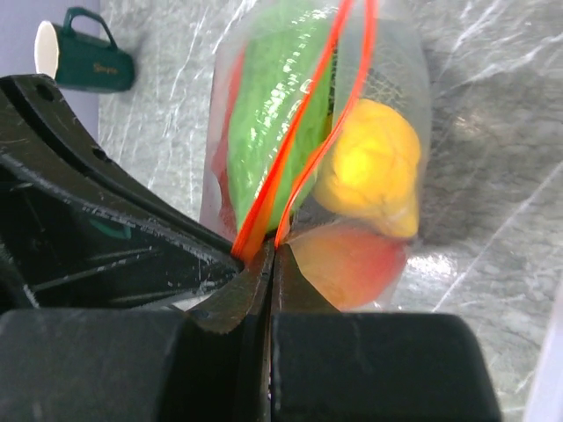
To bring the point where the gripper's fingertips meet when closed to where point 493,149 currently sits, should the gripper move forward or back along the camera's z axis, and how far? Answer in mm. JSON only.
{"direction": "forward", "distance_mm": 102}

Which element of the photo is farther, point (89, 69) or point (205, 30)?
point (89, 69)

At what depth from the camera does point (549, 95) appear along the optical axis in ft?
0.750

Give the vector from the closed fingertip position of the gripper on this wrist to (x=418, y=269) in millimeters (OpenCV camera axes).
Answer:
(116, 33, 145)

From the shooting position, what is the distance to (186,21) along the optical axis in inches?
17.73

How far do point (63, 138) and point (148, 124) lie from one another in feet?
1.400

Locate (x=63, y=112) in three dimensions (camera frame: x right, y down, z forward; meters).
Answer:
(-0.094, -0.041, 0.143)

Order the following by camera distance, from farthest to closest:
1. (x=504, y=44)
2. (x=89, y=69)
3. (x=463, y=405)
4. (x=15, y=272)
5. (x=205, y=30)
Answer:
(x=89, y=69) > (x=205, y=30) > (x=504, y=44) > (x=15, y=272) > (x=463, y=405)

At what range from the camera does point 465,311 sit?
0.274m

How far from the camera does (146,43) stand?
0.512m

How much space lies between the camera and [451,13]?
260 millimetres

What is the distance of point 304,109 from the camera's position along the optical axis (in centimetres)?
15.6

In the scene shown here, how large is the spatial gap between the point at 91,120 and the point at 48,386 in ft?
2.358

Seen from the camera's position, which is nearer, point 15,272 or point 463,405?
point 463,405

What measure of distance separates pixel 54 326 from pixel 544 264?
289 millimetres

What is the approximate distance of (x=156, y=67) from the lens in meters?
0.502

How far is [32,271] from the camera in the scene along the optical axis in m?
0.130

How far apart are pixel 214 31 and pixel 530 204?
1.255 feet

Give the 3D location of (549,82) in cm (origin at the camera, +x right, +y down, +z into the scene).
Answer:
(17.4, -8.5, 22.8)

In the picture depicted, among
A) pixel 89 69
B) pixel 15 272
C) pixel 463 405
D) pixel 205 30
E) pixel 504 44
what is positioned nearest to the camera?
pixel 463 405

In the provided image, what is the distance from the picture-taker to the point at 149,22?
502 millimetres

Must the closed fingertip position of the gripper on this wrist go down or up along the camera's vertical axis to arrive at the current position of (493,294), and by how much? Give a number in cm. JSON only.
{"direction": "down", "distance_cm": 4.7}

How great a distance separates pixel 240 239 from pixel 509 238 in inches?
8.23

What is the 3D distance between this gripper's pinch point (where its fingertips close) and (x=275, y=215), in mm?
16

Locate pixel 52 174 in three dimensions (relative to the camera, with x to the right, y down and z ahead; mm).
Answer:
(-83, -12, 121)

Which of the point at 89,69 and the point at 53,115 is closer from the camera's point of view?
the point at 53,115

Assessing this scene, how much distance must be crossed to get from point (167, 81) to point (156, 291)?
1.382 feet
